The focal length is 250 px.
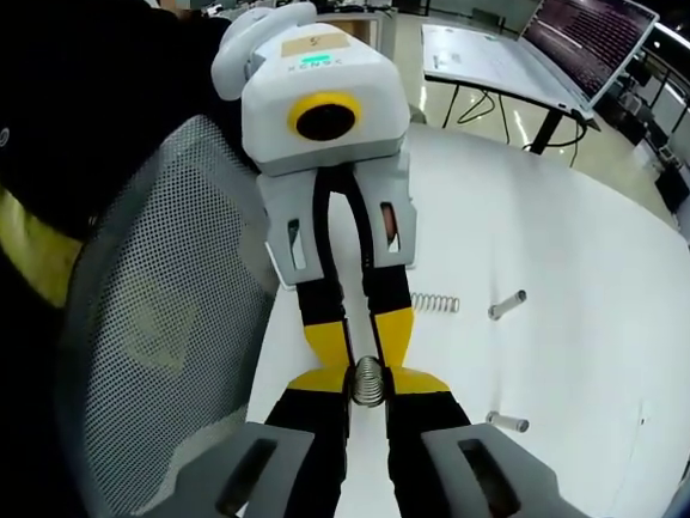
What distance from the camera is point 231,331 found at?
0.238 meters

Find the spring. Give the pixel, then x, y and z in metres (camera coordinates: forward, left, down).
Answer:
[368,382], at (0.111, -0.011, 0.059)

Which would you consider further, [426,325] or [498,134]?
[498,134]

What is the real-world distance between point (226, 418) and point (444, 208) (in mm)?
360

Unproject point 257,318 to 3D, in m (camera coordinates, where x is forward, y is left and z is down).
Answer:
(0.274, 0.101, 0.068)

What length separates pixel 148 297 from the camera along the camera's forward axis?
16.1cm

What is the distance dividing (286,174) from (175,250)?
134 mm

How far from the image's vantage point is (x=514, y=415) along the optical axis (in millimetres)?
180

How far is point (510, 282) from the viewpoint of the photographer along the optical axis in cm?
24.8

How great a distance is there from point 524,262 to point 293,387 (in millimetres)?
297

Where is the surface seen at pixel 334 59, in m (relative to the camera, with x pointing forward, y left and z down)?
(0.067, 0.005, -0.068)

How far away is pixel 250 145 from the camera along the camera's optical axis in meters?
0.098

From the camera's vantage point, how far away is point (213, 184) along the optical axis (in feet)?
0.684

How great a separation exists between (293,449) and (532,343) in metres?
0.277

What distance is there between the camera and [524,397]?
187 mm

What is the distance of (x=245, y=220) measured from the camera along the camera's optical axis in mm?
253

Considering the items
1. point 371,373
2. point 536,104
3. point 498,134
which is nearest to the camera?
point 371,373

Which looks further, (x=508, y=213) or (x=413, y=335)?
(x=508, y=213)
